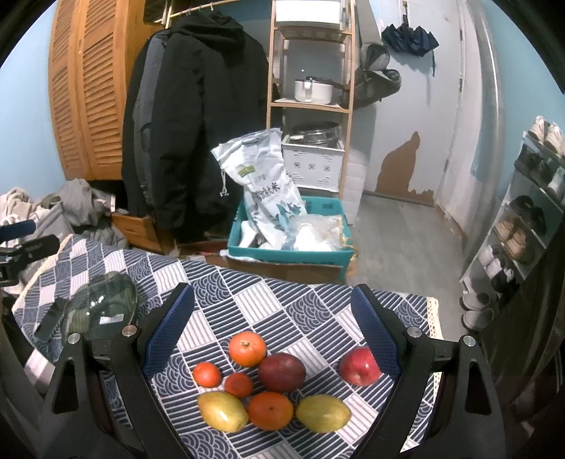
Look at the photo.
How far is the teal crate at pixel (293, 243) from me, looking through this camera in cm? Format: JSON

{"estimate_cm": 61.5}

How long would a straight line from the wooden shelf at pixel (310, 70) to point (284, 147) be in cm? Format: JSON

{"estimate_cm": 46.0}

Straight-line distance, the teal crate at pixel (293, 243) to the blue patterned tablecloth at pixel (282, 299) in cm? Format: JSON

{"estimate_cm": 22.2}

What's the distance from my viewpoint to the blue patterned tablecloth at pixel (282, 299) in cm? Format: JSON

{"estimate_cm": 42.1}

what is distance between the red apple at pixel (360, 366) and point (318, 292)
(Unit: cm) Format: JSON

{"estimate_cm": 18.4}

